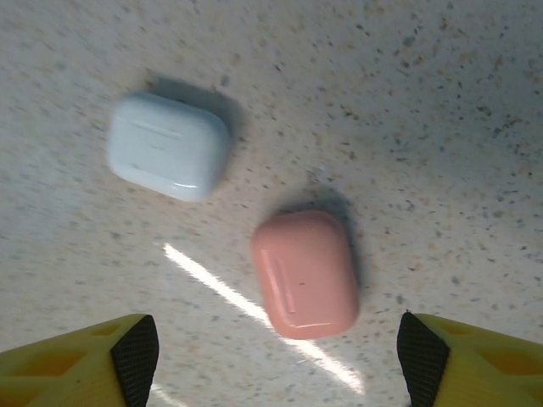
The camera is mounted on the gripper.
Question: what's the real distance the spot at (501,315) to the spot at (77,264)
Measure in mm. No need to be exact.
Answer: Around 226 millimetres, point to point.

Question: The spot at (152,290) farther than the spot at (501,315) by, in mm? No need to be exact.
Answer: Approximately 36 millimetres.

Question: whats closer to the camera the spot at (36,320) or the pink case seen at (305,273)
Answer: I'd say the pink case seen at (305,273).

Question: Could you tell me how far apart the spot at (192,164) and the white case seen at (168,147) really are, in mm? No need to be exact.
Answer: Somewhere around 14 millimetres.

